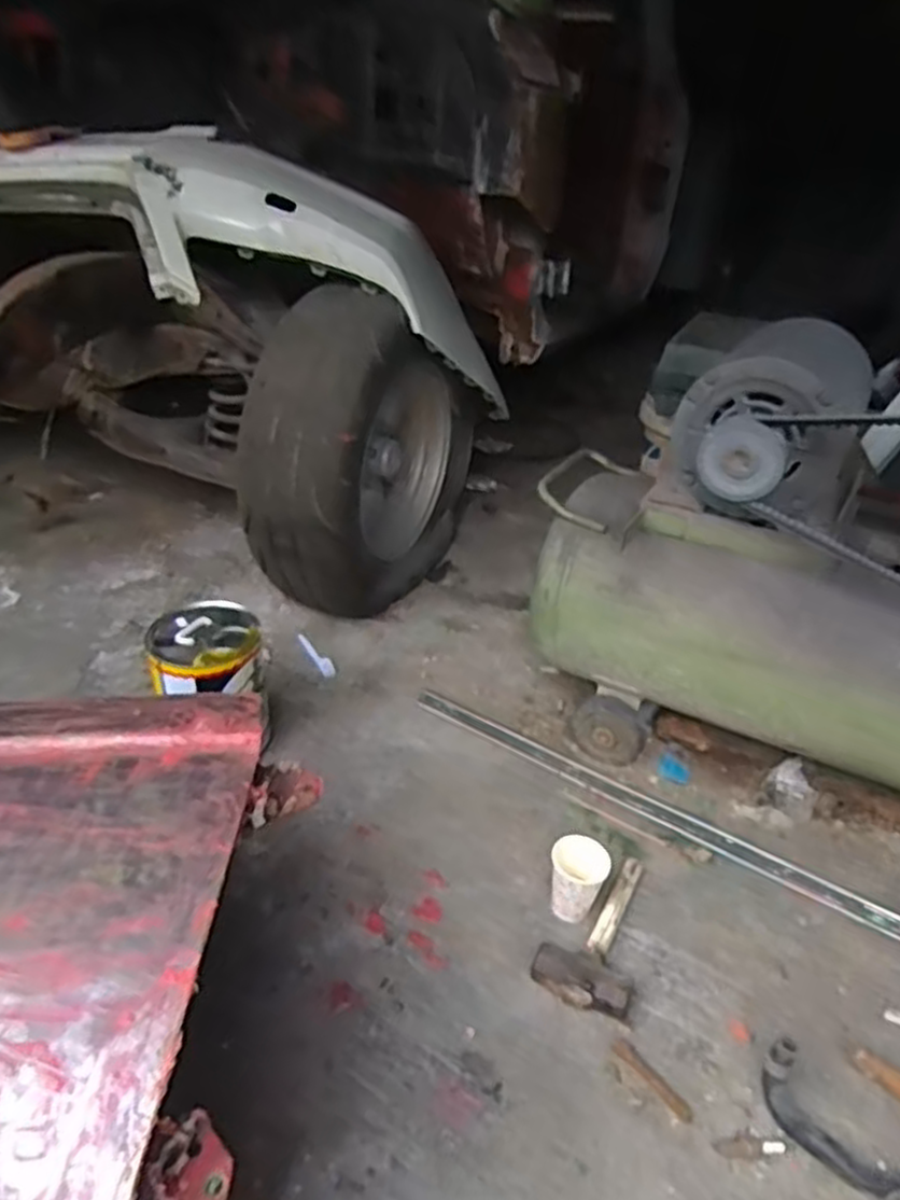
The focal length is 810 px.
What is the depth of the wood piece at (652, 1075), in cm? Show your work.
Opposite edges: (614, 1040), (692, 1121)
Actual span ≈ 12.0 cm
Apparent span = √((692 - 614)² + (1121 - 1040)²) = 112 px
Distance = focal length × actual span / apparent span = 810 × 12.0 / 112 = 86.8 cm
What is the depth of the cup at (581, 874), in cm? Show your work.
Opposite edges: (577, 834), (577, 924)
Actual span ≈ 11.4 cm
Apparent span = 924 - 834 = 90 px
Distance = focal length × actual span / apparent span = 810 × 11.4 / 90 = 102.6 cm
